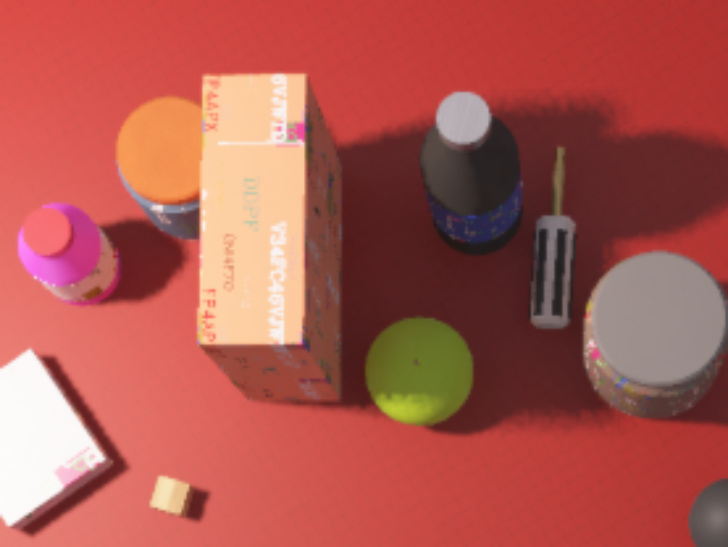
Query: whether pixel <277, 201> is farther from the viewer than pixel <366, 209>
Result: no
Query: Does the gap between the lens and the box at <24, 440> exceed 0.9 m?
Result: yes
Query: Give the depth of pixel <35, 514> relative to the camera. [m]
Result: 1.49
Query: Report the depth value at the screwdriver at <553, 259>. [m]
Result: 1.48
